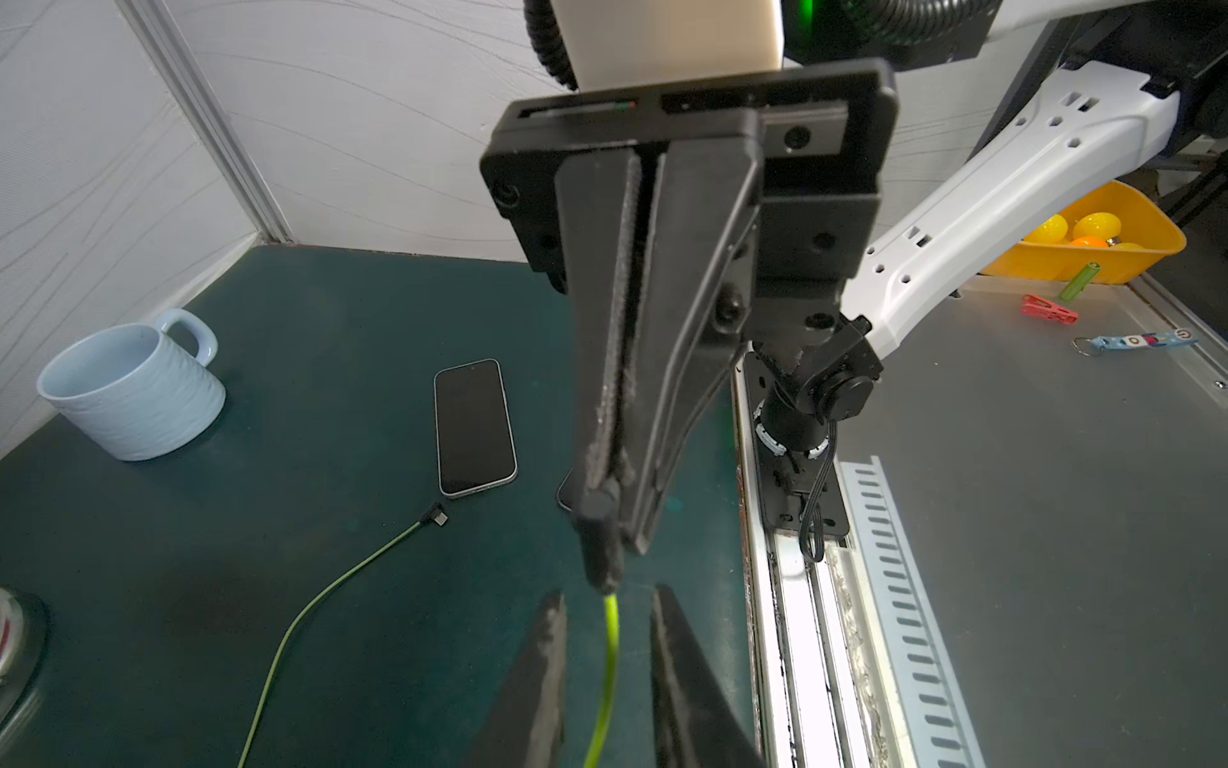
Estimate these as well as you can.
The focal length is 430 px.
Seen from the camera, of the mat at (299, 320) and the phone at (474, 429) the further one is the mat.
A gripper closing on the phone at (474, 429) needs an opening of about 7 cm.
